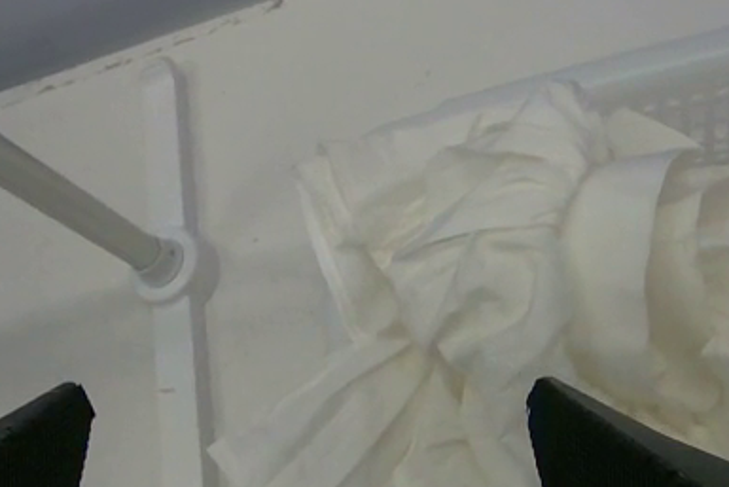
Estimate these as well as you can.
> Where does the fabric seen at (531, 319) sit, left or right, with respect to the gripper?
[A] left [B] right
B
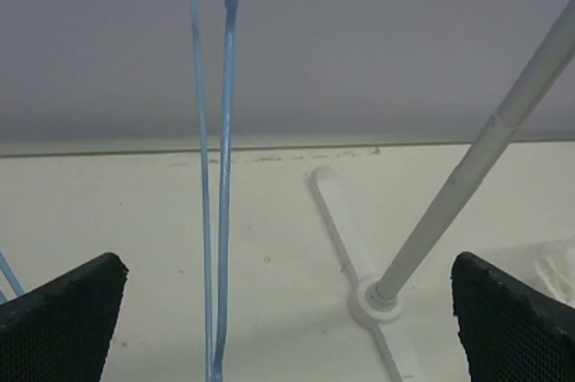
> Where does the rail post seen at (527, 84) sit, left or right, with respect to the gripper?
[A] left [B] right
B
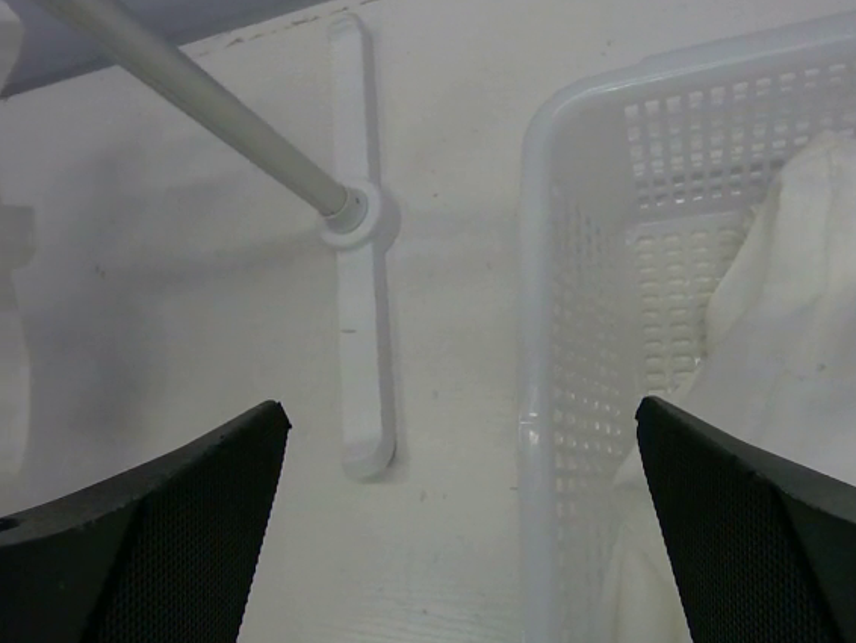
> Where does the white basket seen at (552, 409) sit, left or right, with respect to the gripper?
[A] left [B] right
B
